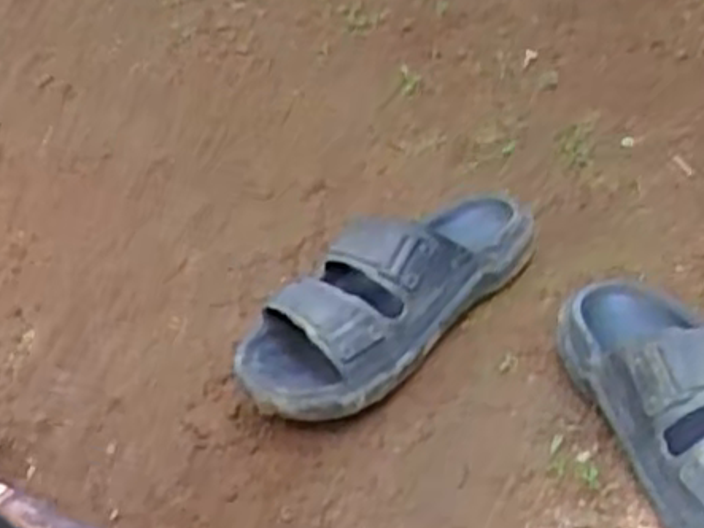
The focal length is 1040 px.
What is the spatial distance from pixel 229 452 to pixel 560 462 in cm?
22.0

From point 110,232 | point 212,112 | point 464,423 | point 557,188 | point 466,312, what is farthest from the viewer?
point 212,112

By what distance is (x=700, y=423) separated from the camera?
54.9 cm

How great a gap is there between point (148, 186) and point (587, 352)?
0.569 m

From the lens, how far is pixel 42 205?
43.39 inches

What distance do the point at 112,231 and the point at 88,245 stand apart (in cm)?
3.0

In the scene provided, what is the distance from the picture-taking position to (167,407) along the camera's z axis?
0.743 meters

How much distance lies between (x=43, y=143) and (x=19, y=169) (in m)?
0.049

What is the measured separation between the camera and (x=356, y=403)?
669 millimetres

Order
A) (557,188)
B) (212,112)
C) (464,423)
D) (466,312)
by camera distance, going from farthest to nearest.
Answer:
(212,112)
(557,188)
(466,312)
(464,423)

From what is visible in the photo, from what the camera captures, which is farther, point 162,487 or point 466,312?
point 466,312

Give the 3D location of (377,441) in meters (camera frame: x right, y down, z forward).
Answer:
(0.017, 0.115, 0.671)

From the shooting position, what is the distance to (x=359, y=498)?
62.9 centimetres

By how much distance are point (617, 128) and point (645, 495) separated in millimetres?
487

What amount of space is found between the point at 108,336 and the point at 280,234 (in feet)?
0.587

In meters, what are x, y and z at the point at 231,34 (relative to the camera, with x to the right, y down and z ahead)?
(-0.158, -0.301, 1.383)

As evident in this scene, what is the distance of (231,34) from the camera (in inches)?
54.45

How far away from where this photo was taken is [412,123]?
3.468 ft

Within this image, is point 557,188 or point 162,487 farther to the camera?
point 557,188

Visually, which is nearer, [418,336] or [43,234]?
[418,336]

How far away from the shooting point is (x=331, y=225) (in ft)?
2.997

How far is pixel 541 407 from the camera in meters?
0.668

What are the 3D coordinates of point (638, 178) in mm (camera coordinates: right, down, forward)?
(251, -75, 908)
